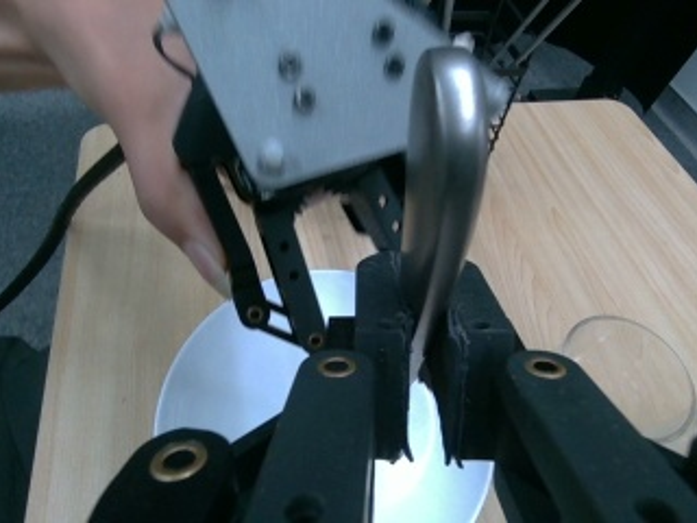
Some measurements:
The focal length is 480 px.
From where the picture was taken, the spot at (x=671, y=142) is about 1.518m away.
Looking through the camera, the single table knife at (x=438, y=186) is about 0.060m away.
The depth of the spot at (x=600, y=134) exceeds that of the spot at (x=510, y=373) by 0.448m.
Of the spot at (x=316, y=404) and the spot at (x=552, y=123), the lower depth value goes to the spot at (x=316, y=404).
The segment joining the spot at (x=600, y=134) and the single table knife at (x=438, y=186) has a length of 0.547m.
